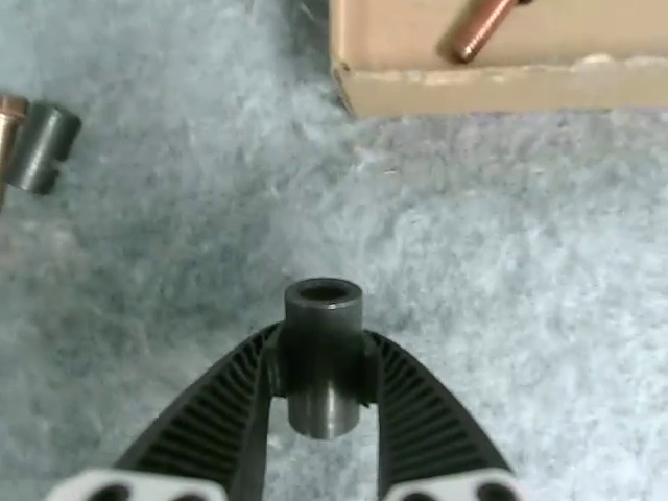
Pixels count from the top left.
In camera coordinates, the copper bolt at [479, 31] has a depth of 17.5 centimeters.
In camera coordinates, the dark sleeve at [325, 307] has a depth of 11.0 centimeters.
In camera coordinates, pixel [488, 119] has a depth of 17.8 centimeters.
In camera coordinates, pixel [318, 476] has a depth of 18.3 centimeters.
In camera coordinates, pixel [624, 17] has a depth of 17.2 centimeters.
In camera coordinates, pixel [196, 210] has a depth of 19.0 centimeters.
